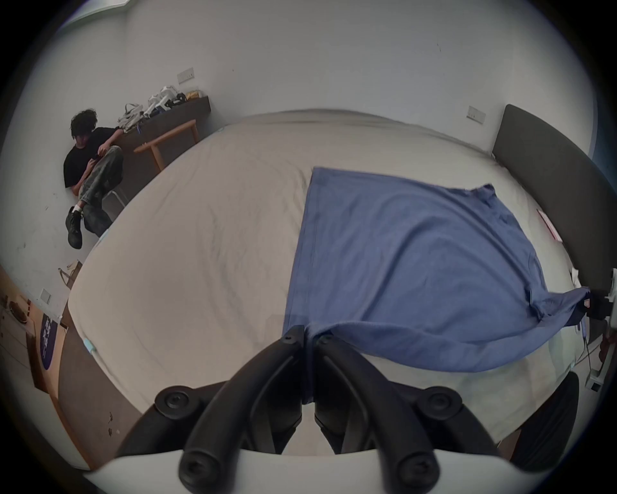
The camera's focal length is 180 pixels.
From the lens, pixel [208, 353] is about 18.8 cm away.
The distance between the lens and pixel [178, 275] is 26.2 cm.
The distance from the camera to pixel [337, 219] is 33.3 cm.
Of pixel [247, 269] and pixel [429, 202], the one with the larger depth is pixel [429, 202].
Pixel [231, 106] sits 103.0 cm from the camera.
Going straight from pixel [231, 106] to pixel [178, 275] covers 140.1 cm.
